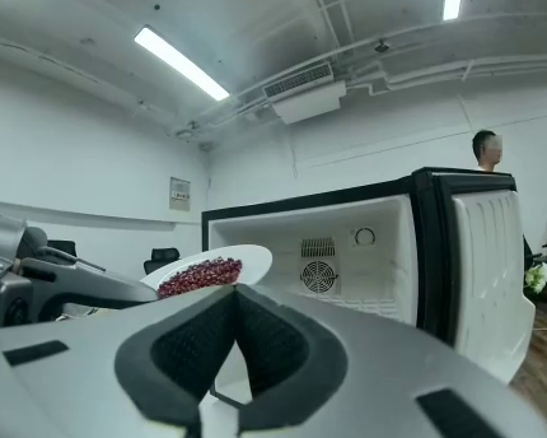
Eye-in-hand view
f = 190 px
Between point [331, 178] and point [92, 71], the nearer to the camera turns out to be point [92, 71].
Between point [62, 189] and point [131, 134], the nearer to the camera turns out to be point [62, 189].
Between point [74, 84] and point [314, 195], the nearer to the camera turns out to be point [314, 195].
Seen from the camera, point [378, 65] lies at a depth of 1.80 meters.
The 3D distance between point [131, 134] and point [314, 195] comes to 2.94 meters.
